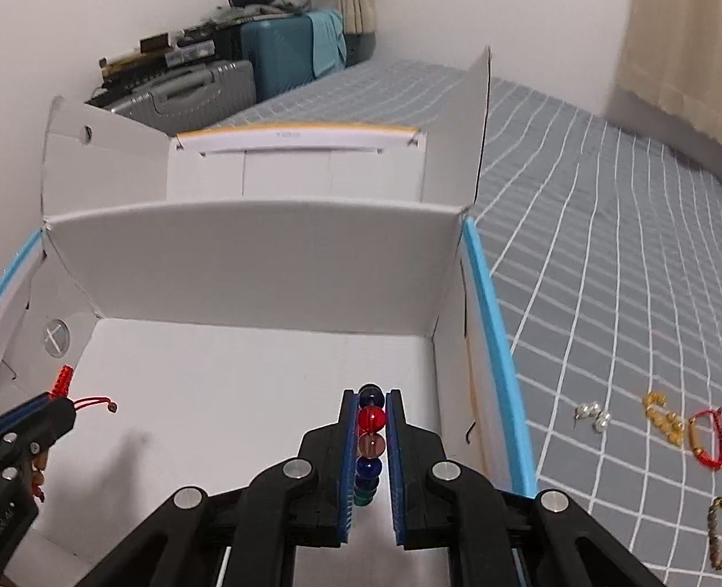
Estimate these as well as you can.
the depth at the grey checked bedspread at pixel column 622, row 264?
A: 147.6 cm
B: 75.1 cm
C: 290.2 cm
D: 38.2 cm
D: 38.2 cm
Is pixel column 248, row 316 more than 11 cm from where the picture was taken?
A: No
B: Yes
B: Yes
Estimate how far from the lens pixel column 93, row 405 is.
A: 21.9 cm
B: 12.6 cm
A: 21.9 cm
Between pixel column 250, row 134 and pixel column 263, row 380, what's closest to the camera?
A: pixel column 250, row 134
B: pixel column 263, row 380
B: pixel column 263, row 380
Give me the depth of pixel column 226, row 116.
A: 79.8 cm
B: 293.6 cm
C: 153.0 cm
A: 79.8 cm
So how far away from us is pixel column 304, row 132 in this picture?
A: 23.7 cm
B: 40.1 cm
B: 40.1 cm
